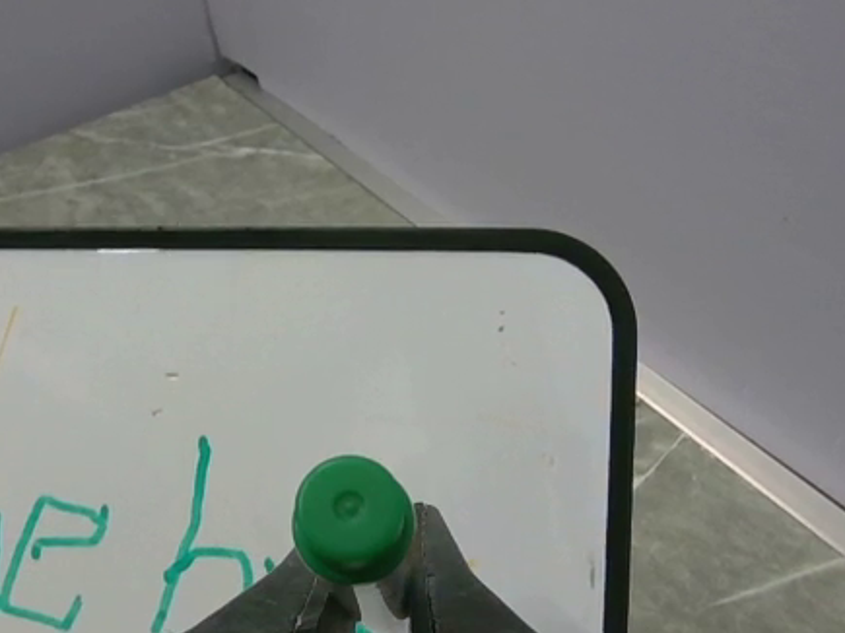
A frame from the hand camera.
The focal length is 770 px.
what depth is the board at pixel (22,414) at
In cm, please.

20.0 centimetres.

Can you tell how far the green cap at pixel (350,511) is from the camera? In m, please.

0.094 metres.

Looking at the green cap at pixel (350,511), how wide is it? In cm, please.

1.4 centimetres.

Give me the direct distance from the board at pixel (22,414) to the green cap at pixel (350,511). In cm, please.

14.3 centimetres.

